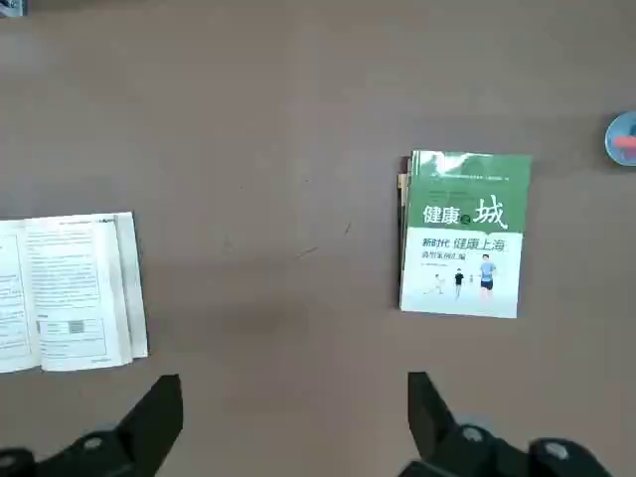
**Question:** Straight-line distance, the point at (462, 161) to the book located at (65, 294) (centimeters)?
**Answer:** Approximately 63.1 centimetres.

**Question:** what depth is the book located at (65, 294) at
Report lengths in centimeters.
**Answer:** Approximately 58.5 centimetres.

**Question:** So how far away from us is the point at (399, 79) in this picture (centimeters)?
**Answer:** Approximately 58.9 centimetres.

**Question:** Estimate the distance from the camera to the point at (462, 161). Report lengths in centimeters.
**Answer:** Approximately 56.0 centimetres.

